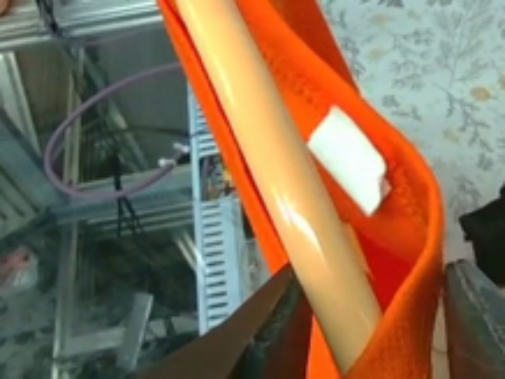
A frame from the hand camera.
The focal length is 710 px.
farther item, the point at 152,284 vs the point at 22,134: the point at 22,134
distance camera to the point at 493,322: 10.1 cm
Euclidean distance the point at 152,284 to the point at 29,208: 17.6 cm
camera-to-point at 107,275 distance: 73.1 cm
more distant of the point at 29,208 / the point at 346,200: the point at 29,208
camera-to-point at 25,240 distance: 77.3 cm
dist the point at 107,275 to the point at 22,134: 23.2 cm
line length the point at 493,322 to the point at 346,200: 6.3 cm
